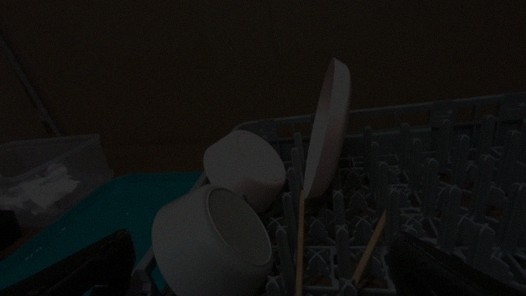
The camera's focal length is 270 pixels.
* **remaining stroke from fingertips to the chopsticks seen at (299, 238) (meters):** 0.144
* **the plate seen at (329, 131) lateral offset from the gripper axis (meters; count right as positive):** 0.069
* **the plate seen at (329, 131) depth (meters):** 0.271
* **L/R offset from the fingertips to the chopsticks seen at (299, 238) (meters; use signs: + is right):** 0.040
